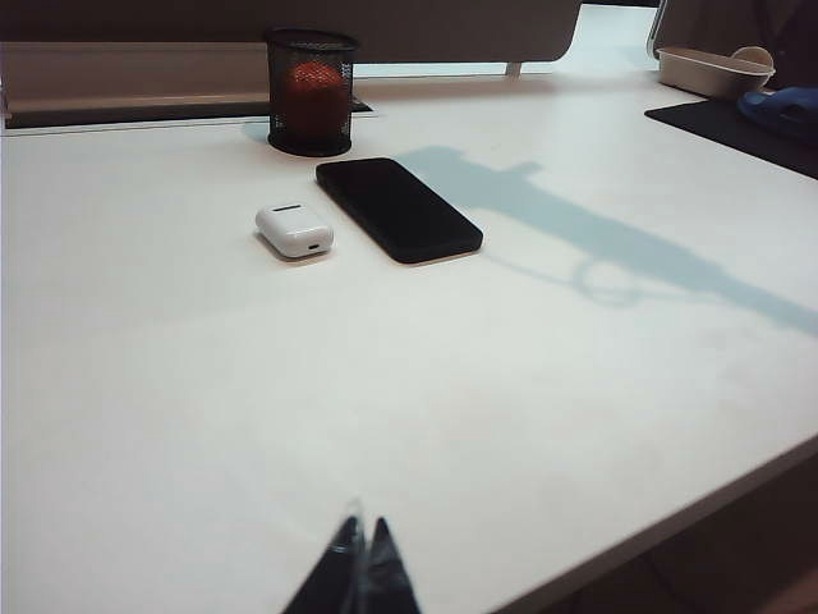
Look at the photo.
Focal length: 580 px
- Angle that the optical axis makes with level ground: 35 deg
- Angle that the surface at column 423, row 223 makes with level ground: 1 deg
